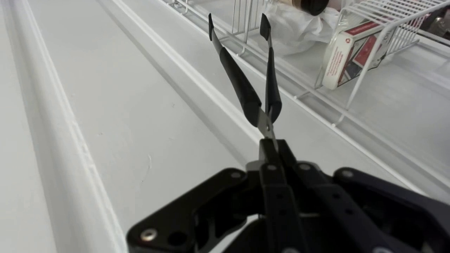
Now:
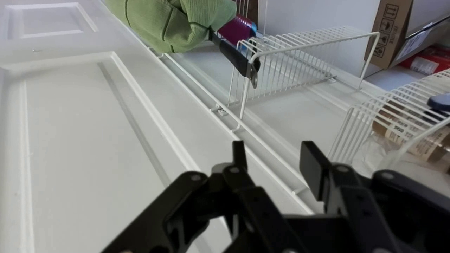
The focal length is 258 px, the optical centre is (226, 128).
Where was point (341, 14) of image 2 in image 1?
out of view
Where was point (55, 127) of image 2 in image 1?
[55, 19]
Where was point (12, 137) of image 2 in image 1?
[26, 25]
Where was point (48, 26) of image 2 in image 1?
out of view
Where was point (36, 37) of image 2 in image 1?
out of view
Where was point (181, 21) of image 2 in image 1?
out of view
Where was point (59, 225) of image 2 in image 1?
[68, 58]
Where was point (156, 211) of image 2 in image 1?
on the gripper
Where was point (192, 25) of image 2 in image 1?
out of view
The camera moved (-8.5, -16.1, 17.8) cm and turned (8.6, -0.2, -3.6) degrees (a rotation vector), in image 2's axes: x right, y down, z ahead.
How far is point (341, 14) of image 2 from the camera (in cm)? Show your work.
In image 1: out of view, so can't triangulate
Estimated depth ≈ 113.0 cm
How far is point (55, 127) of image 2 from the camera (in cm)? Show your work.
In image 1: (55, 19)
Lens distortion: small
With the camera's turn undone = (55, 19) rotated by (-8.6, 0.2, 3.6) degrees = (71, 53)
Disparity in y = 53 - 127 = -74 px
Pixels from centre = 53 - 128 = -75 px
Depth = (focal length · move down - pixels from centre · move ahead) / disparity = (258 · (-16.1) - (-75) · 17.8) / (-74) = (-4153.8 - (-1335)) / (-74) = -2818.8 / (-74) = 38.1 cm
